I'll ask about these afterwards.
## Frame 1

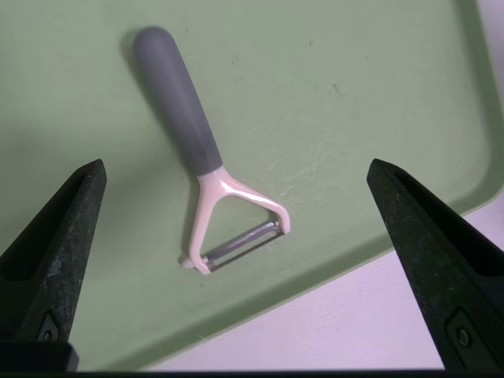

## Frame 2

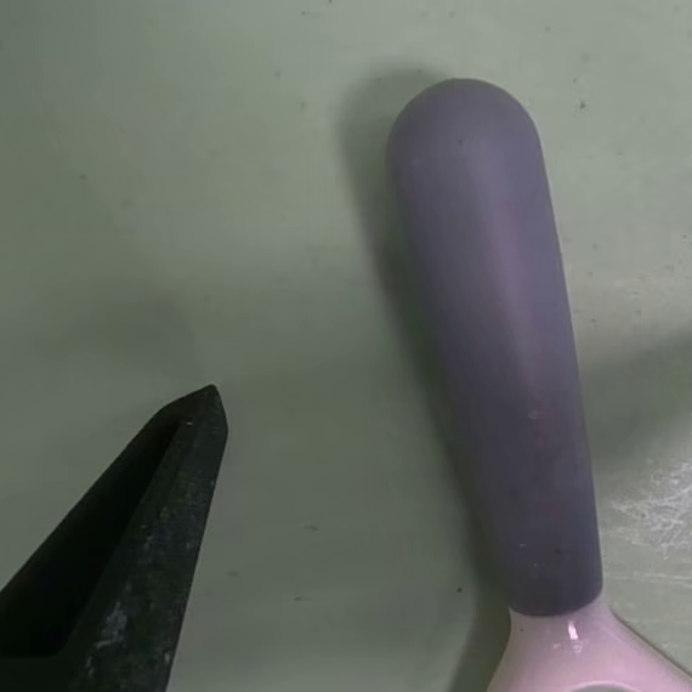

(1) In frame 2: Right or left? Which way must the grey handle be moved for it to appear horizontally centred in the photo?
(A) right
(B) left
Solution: B
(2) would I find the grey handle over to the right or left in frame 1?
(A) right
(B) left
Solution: B
